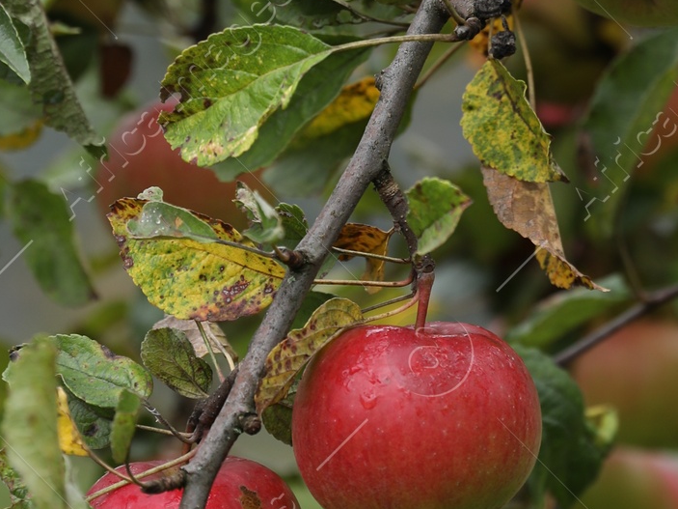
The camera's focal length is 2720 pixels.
From the viewpoint of this photo, the ripe red apple seen at (414, 426) is twenty-eight inches away.
